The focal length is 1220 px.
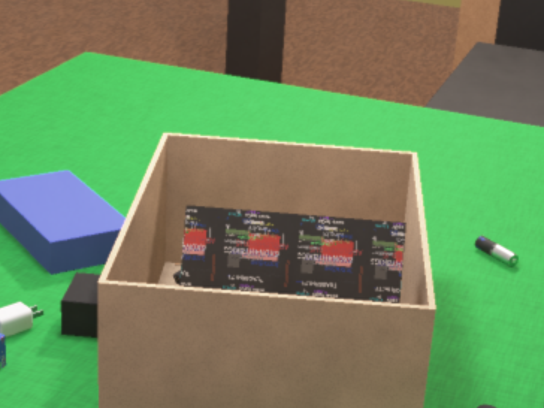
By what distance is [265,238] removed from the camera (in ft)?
3.726

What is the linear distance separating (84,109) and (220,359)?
1.007 m

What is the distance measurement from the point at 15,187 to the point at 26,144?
0.283m

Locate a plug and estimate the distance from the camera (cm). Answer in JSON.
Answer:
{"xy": [12, 319], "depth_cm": 131.3}

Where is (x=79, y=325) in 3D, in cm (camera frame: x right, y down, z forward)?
(-20.9, 13.2, 132.4)

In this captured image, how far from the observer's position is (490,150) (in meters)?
1.962

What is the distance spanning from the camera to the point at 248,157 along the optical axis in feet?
4.745

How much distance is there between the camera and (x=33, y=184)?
160.5cm

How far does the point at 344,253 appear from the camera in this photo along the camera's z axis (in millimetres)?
1133

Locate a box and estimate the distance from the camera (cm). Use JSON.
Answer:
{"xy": [292, 254], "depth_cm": 113.4}

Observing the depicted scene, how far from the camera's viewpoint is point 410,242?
1.348m

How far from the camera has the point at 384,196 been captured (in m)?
1.454

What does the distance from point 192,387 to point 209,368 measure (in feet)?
0.089

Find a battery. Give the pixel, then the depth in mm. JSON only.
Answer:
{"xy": [496, 251], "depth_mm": 1566}

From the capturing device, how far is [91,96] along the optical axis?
6.869ft

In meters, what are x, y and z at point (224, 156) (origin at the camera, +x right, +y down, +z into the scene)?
(-0.056, -0.057, 1.447)
